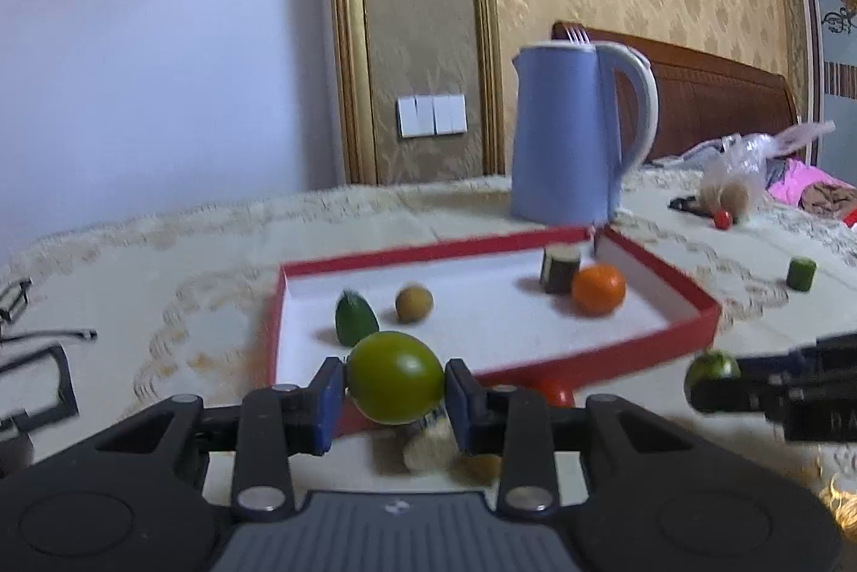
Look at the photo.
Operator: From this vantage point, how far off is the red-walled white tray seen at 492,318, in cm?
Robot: 34.9 cm
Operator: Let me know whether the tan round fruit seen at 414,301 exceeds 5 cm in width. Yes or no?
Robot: no
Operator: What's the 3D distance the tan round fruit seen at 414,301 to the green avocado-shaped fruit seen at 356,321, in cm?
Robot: 4.9 cm
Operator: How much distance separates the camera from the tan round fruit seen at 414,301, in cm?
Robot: 34.1 cm
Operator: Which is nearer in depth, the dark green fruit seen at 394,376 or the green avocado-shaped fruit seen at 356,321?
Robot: the dark green fruit
